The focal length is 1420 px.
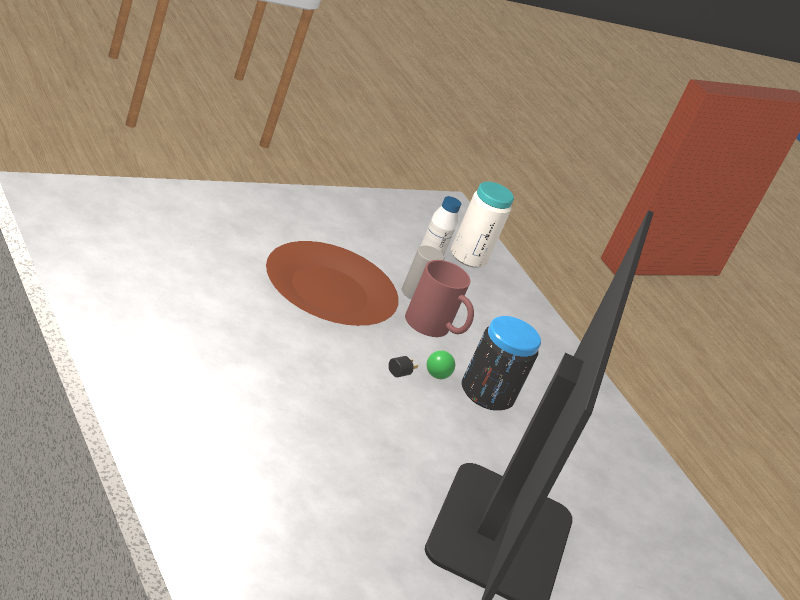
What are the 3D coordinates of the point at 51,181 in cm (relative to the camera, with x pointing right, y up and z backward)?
(-53.6, 18.2, -218.1)

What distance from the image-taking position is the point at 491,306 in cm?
232.0

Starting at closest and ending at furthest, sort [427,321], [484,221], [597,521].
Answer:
[597,521]
[427,321]
[484,221]

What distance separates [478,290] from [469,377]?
11.81 inches

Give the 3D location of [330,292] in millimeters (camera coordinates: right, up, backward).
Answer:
(-107, 12, -2185)

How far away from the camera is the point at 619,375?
142.40 inches

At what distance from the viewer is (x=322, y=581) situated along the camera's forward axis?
5.529 ft

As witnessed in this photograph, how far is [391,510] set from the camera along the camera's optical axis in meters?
1.830

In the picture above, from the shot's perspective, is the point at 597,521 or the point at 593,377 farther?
the point at 597,521

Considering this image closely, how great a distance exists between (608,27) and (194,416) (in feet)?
13.842

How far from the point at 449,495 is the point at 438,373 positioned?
9.92 inches

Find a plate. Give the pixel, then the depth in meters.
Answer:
(332,283), 2.208 meters

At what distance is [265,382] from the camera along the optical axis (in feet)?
6.420

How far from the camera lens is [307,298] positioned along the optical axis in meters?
2.151

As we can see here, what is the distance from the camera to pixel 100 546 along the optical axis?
1.273 meters

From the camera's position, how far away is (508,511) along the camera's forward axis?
1.806 meters

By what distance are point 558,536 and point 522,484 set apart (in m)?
0.145

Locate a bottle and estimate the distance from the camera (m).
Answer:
[442,225], 2.335 m

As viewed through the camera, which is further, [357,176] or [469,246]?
[357,176]
